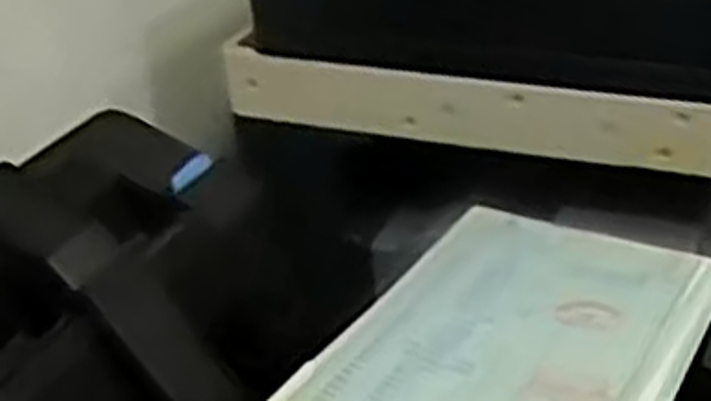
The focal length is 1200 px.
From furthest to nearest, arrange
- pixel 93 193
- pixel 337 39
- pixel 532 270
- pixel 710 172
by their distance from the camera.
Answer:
pixel 337 39 → pixel 710 172 → pixel 93 193 → pixel 532 270

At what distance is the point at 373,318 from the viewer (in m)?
0.891

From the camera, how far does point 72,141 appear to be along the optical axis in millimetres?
1033

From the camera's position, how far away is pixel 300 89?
1302 mm

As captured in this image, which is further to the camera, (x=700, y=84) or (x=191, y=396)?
(x=700, y=84)

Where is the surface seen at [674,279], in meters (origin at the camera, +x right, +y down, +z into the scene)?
(0.242, 0.061, 0.892)

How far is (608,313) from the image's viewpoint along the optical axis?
87.0 cm

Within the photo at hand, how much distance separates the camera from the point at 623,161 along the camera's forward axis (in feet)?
3.818

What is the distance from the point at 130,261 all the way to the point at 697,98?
53.1cm

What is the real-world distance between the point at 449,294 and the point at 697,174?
0.358m

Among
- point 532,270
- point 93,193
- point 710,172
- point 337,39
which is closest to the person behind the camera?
point 532,270

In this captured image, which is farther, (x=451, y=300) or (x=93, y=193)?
(x=93, y=193)

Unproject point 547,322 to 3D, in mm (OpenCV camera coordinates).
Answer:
(141, 89, 871)

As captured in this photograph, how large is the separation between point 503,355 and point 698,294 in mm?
167

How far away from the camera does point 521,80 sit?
3.873 feet

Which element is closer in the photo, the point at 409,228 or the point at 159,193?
the point at 159,193

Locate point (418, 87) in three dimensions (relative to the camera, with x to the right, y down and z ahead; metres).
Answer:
(0.066, -0.117, 1.235)

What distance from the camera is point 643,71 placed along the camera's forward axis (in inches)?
43.01

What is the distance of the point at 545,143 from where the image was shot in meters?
1.185

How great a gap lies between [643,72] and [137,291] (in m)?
0.506

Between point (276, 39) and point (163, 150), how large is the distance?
0.284 meters

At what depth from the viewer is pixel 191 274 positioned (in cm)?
102.8
